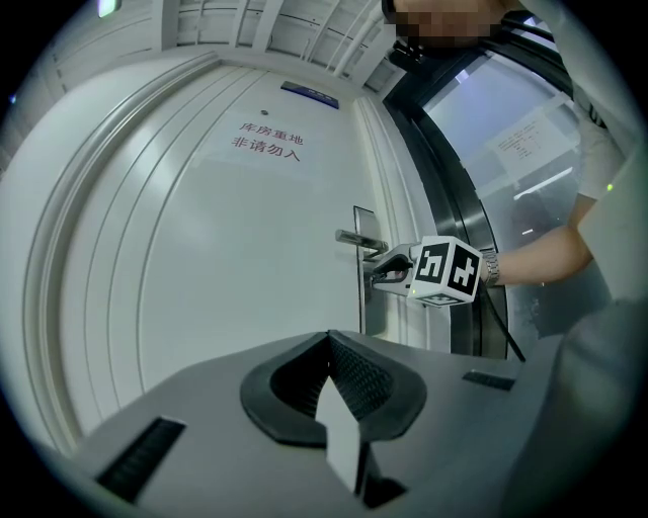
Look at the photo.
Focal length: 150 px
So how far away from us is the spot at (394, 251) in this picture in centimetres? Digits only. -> 28.9
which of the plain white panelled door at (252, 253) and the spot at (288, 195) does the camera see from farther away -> spot at (288, 195)
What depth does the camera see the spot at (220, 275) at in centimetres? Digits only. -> 23.3
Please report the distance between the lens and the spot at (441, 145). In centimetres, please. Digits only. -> 57.8
